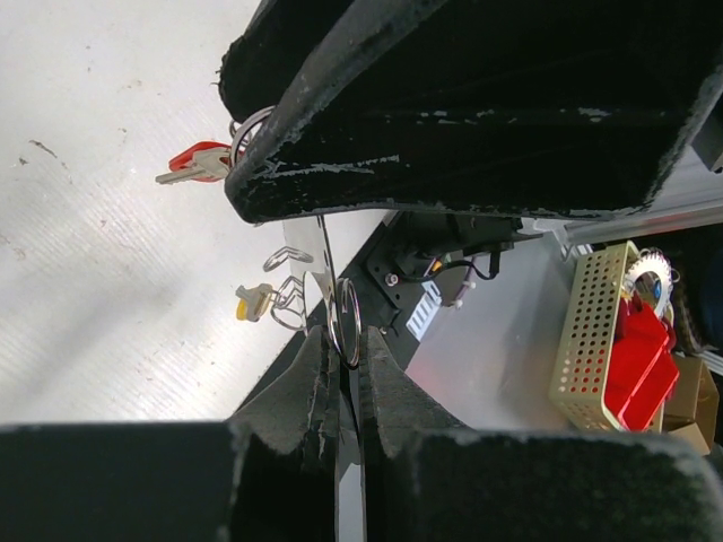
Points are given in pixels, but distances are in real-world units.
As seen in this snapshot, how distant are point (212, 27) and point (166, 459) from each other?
466 millimetres

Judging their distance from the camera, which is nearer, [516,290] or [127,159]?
[127,159]

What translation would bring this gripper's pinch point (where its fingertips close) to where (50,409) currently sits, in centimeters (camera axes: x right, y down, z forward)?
(-19.6, 6.9, 15.9)

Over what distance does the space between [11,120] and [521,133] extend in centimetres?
34.6

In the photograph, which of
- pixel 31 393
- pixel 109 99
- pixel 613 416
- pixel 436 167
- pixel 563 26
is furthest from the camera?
pixel 613 416

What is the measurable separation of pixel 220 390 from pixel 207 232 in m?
0.128

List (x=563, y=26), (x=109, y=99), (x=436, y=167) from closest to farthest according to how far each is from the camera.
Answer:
(x=563, y=26) < (x=436, y=167) < (x=109, y=99)

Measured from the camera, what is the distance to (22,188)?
1.032ft

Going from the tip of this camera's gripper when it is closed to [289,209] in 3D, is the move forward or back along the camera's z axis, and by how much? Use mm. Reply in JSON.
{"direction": "back", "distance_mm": 40}

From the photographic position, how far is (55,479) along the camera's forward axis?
0.103ft

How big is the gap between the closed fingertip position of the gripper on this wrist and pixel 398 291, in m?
0.385

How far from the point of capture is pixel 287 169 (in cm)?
10.1

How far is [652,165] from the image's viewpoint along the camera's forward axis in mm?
93

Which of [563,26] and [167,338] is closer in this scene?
[563,26]

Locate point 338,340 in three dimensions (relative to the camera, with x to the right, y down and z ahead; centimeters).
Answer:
(-0.6, 1.8, 12.5)

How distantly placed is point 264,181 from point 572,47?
0.207 feet

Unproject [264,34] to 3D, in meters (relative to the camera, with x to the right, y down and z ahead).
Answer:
(-0.020, -0.050, 0.103)

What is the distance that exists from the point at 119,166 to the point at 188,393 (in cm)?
17.7

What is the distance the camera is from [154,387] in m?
0.354

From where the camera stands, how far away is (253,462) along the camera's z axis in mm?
36

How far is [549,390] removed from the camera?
718 millimetres

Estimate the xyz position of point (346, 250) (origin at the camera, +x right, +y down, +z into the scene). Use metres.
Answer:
(-0.016, -0.021, 0.496)

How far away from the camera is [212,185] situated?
40.6 centimetres

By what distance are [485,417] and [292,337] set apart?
0.999 ft

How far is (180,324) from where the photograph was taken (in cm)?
37.3

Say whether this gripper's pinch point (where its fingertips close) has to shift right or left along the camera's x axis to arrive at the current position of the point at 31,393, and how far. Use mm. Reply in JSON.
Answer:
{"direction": "left", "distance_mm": 205}

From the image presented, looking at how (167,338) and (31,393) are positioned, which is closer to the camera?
(31,393)
